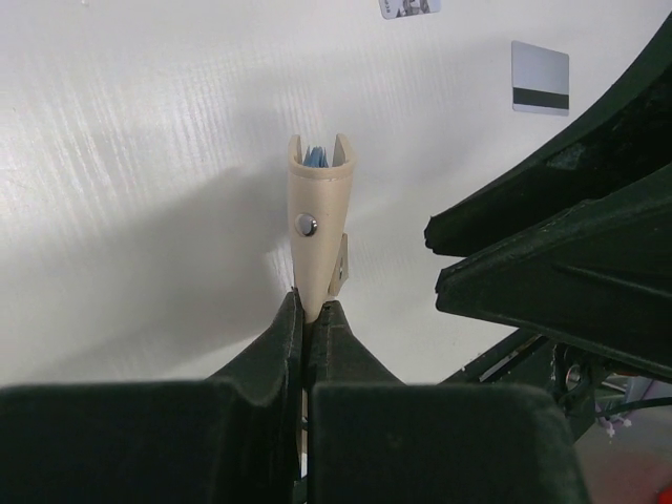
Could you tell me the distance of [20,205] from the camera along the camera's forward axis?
159 millimetres

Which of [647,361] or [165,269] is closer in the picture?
[647,361]

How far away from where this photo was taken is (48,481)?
0.03 metres

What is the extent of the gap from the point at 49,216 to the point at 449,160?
239 millimetres

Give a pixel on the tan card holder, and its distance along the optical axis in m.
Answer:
(318,210), 0.110 m

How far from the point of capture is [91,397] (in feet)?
0.11

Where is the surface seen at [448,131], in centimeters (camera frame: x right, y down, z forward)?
(7.7, -8.8, 28.8)

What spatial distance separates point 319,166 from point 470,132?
213 millimetres

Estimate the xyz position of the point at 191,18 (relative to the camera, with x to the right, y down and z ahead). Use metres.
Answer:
(-0.068, -0.111, 0.189)

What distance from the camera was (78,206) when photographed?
17.0cm

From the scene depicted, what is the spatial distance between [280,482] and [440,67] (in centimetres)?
28.0

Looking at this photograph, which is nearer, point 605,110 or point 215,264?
point 605,110

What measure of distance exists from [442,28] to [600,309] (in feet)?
0.76

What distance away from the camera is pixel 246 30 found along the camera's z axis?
203mm

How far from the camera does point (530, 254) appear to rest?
0.380ft

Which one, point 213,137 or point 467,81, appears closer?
point 213,137

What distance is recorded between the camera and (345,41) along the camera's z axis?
9.28 inches

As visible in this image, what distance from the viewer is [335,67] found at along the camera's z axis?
0.23 meters
